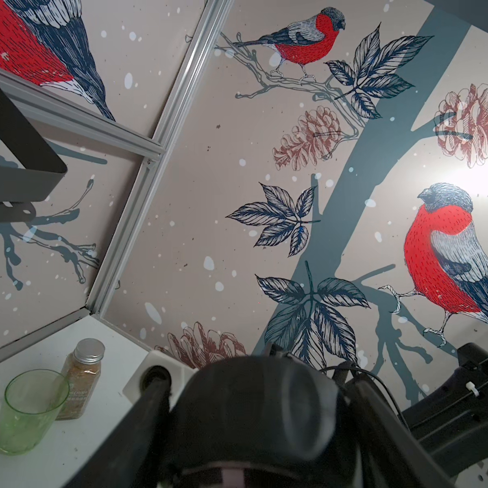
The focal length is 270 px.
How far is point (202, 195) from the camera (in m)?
0.69
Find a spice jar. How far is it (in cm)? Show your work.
Pixel: (83, 361)
Edge pixels: (62, 373), (94, 386)
Apparent span = sqrt((94 - 62)^2 + (386 - 373)^2) = 35 px
Real span: about 5.1 cm
Distance = focal length * real span / apparent span = 270 * 5.1 / 35 = 39.3 cm
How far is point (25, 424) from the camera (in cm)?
35.9
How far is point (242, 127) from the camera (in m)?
0.65
